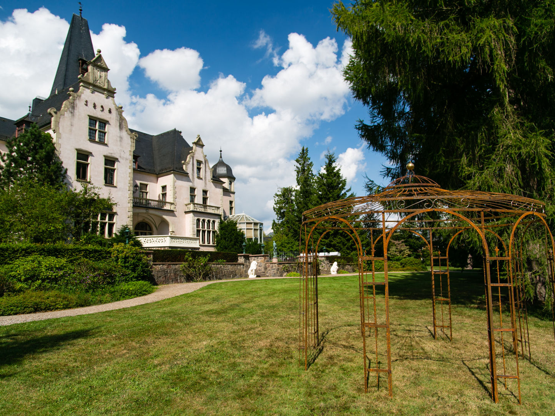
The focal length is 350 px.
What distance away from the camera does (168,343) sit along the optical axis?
23.7 feet

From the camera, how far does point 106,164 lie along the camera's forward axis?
2664 cm

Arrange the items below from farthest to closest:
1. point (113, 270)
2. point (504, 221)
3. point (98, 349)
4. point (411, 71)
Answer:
point (113, 270), point (411, 71), point (504, 221), point (98, 349)

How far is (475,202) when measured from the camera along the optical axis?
19.1 feet

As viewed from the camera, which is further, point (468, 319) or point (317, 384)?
point (468, 319)

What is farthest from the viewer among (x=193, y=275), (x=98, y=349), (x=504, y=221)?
(x=193, y=275)

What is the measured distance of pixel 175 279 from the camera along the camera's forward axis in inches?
789

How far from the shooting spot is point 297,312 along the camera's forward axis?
10.5 meters

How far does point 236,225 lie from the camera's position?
3219 centimetres

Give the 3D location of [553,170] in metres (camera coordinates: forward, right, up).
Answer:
(9.39, 7.48, 1.00)

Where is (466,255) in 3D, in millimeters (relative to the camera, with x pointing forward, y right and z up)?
(25576, 13946, -3518)

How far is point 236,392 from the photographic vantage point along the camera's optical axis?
192 inches

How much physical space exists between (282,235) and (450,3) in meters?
28.0

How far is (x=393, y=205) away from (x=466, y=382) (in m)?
3.14

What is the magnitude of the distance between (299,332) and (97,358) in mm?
4064

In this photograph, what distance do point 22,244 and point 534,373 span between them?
53.0 ft

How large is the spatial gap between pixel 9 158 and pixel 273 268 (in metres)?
17.4

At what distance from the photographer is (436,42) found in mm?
10110

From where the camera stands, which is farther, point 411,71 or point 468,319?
point 411,71

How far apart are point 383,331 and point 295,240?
25368mm

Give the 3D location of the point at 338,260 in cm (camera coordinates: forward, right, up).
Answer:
(2714, 478, -415)

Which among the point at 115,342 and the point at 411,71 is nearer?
the point at 115,342

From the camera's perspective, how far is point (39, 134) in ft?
70.3
